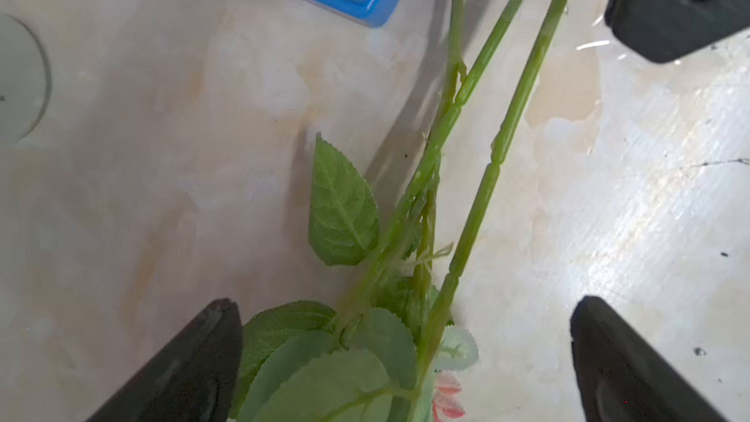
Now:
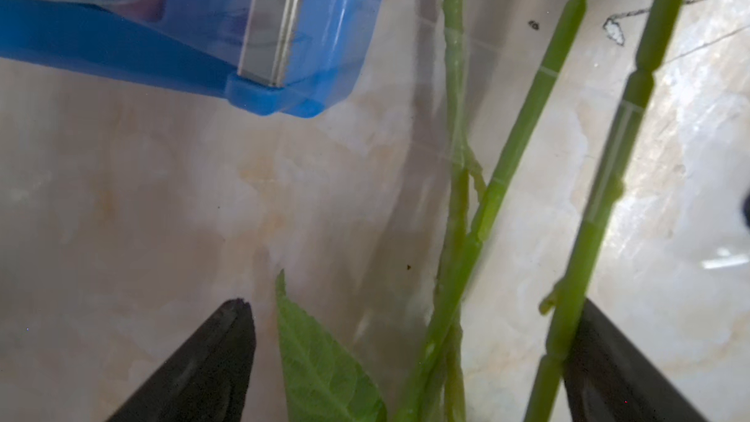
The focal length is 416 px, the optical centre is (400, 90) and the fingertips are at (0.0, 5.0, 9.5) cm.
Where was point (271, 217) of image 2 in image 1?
[313, 107]
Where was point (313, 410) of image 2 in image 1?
[329, 224]
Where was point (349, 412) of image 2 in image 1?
[354, 227]
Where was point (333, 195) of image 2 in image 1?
[361, 95]
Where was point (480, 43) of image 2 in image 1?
[475, 1]
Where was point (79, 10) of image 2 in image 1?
out of view
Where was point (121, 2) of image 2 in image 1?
out of view
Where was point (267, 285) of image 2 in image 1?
[302, 157]
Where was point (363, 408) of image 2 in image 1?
[364, 224]
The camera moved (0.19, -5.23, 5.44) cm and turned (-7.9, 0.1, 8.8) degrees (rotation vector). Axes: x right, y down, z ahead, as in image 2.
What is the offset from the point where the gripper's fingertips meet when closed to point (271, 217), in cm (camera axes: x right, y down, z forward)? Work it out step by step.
In image 1: (313, 107)
Lens distortion: small
Without the rotation = (313, 107) rotated by (7.9, -0.1, -8.8) degrees = (311, 63)
Parallax in y = 63 - 217 = -154 px
Pixels from centre = 63 - 90 = -27 px
Depth = (focal length * move down - pixels from centre * move ahead) / parallax = (416 * (-5.23) - (-27) * 5.44) / (-154) = (-2175.68 - (-146.88)) / (-154) = -2028.8 / (-154) = 13.2 cm
Right of the camera: about -4.1 cm
Down from the camera: about 3.8 cm
From the fingertips = (right, down, depth) - fingertips = (-4.1, 3.8, 13.2) - (0.0, 5.0, 9.5) = (-4.1, -1.2, 3.7) cm
Is that point where the fingertips would close? no
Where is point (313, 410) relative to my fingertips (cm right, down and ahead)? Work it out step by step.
In image 1: (329, 224)
Lens distortion: small
Without the rotation = (329, 224) rotated by (7.9, -0.1, -8.8) degrees = (347, 172)
Parallax in y = 172 - 410 = -238 px
Pixels from centre = 172 - 90 = 82 px
Depth = (focal length * move down - pixels from centre * move ahead) / parallax = (416 * (-5.23) - 82 * 5.44) / (-238) = (-2175.68 - 446.08) / (-238) = -2621.76 / (-238) = 11.0 cm
Right of the camera: about -2.3 cm
Down from the camera: about 7.9 cm
From the fingertips = (right, down, depth) - fingertips = (-2.3, 7.9, 11.0) - (0.0, 5.0, 9.5) = (-2.3, 2.9, 1.5) cm
Is that point where the fingertips would close? no
